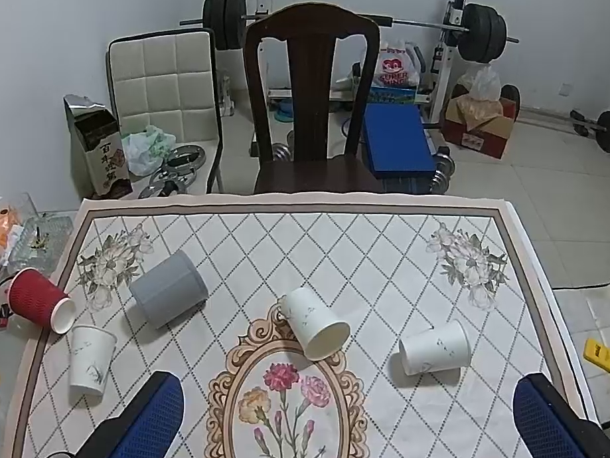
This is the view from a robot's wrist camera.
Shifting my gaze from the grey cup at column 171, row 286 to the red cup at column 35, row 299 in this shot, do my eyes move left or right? left
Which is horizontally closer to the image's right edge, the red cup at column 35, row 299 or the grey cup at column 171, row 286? the grey cup
